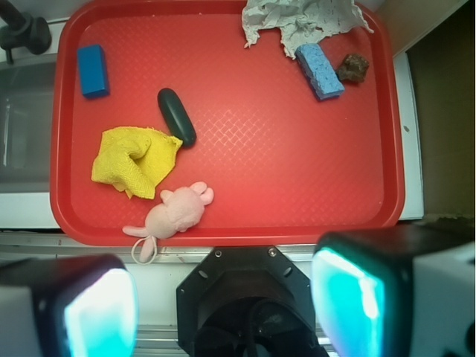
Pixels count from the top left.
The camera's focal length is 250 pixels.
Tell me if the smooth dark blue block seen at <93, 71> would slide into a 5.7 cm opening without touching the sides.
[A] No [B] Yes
[B]
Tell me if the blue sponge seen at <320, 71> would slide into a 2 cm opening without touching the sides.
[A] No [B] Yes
[A]
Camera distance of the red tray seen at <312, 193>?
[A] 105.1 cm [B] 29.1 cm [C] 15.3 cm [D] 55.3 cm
[B]
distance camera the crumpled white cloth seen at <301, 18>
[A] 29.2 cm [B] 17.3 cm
[A]
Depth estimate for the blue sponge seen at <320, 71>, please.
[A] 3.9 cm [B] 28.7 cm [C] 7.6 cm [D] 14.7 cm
[B]
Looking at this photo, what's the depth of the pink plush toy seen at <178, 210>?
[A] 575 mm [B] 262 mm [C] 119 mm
[B]
